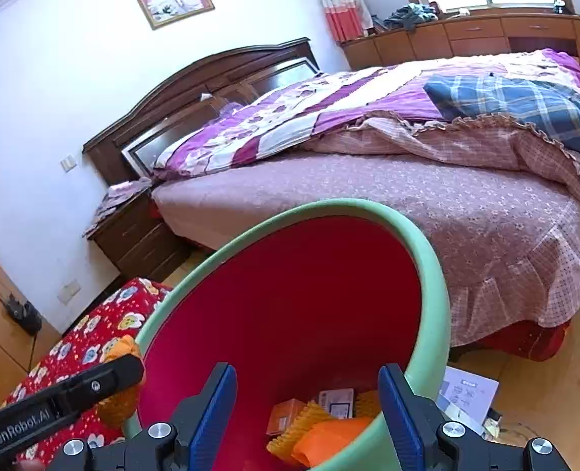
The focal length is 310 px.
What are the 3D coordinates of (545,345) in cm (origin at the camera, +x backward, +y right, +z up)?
(-37.8, 44.0, -16.8)

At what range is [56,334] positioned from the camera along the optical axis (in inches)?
60.58

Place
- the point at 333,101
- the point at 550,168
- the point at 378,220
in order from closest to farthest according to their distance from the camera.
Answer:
the point at 378,220, the point at 550,168, the point at 333,101

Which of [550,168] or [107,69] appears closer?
[550,168]

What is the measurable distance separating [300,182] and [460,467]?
72.8 centimetres

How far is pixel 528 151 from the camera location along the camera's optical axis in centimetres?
34.5

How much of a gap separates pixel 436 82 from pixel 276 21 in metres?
2.545

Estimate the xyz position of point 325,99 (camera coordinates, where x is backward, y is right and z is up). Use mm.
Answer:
(-1440, 165, 681)

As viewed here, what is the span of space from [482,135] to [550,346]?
1.251ft

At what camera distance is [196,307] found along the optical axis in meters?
0.287

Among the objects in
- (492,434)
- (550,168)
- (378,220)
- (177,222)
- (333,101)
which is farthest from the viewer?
(177,222)

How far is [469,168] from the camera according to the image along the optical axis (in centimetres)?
45.5

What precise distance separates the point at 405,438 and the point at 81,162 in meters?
2.178

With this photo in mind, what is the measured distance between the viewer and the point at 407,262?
0.195m

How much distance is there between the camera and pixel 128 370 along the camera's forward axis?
0.494ft

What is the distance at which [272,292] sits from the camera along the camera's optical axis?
31.0 centimetres

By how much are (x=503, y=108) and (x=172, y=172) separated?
1573 millimetres

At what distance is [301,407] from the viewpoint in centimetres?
32.5

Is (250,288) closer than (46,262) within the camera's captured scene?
Yes

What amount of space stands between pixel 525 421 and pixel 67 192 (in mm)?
2368

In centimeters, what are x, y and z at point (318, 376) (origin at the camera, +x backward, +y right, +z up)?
(-35.9, 3.4, -17.4)

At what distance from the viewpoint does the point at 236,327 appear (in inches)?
12.13

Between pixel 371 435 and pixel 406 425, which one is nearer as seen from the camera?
pixel 406 425
